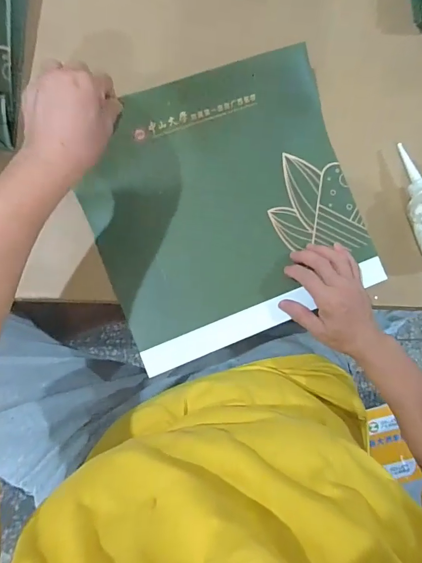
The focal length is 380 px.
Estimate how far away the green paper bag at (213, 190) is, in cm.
47.2
